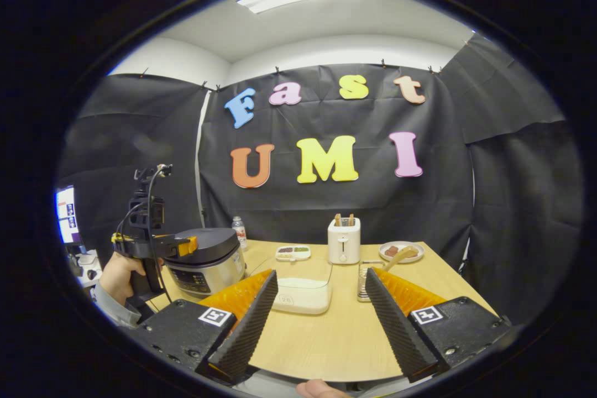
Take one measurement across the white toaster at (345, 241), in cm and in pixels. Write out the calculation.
True span ≈ 12.4 cm
Endpoints: (328, 241), (360, 241)
Span in the image = 360 - 328 = 32 px
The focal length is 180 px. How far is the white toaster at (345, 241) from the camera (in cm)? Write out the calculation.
Distance = focal length · true span / span in the image = 180 · 12.4 / 32 = 69.8 cm
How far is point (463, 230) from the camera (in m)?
0.831
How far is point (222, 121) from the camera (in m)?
1.095
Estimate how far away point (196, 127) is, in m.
1.011
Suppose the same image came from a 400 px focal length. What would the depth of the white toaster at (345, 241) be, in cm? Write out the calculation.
Distance = focal length · true span / span in the image = 400 · 12.4 / 32 = 155.0 cm
